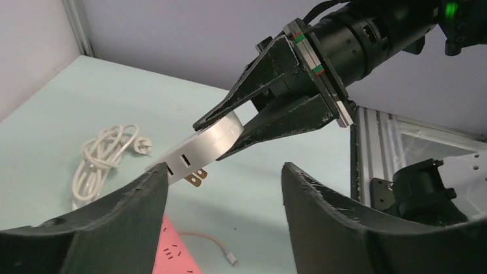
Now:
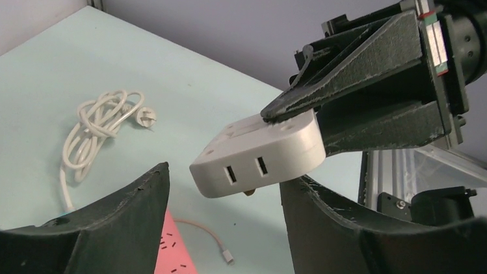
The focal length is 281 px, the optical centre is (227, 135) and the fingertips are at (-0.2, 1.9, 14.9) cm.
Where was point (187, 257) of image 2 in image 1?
[193, 263]
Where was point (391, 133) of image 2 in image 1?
[290, 122]
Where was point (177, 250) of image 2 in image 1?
[183, 259]
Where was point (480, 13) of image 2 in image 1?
[355, 22]
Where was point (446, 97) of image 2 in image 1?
[330, 89]
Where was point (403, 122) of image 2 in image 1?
[297, 113]
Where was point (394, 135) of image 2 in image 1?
[293, 123]
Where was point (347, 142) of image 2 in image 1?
[257, 135]
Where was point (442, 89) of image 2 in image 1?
[322, 84]
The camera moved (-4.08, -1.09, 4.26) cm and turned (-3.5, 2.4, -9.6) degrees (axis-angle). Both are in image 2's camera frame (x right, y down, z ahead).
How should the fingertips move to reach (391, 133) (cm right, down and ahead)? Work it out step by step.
Match in image 1: (290, 122)
Lens distortion: small
Corrected for the turn = (290, 122) rotated by (3.5, -2.4, 9.6) degrees = (281, 115)
Shift in x = 281 − 391 = -110 px
Pixels from centre = 281 − 227 = 54 px
Depth = (focal length × move right − pixels from centre × move ahead) ÷ shift = (281 × (-4.08) − 54 × 4.26) ÷ (-110) = (-1146.48 − 230.04) ÷ (-110) = -1376.52 ÷ (-110) = 12.5 cm
Right of the camera = (x − centre x) × depth ÷ focal length = (391 − 227) × 12.5 ÷ 281 = 7.3 cm
Down from the camera = (y − centre y) × depth ÷ focal length = (133 − 135) × 12.5 ÷ 281 = -0.1 cm
Offset = (right, down, depth) − fingertips = (7.3, -0.1, 12.5) − (-0.2, 1.9, 14.9) = (7.5, -2.0, -2.4) cm
Between the fingers? no
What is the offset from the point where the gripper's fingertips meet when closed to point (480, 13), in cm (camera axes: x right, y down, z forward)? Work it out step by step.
Match in image 1: (355, 22)
Lens distortion: small
Corrected for the turn = (355, 22) rotated by (3.5, -2.4, 9.6) degrees = (362, 26)
Shift in x = 362 − 480 = -118 px
Pixels from centre = 362 − 227 = 135 px
Depth = (focal length × move right − pixels from centre × move ahead) ÷ shift = (281 × (-4.08) − 135 × 4.26) ÷ (-118) = (-1146.48 − 575.1) ÷ (-118) = -1721.58 ÷ (-118) = 14.6 cm
Right of the camera ≈ 13.3 cm
Down from the camera ≈ -6.4 cm
Offset = (right, down, depth) − fingertips = (13.3, -6.4, 14.6) − (-0.2, 1.9, 14.9) = (13.5, -8.3, -0.3) cm
Between the fingers? no
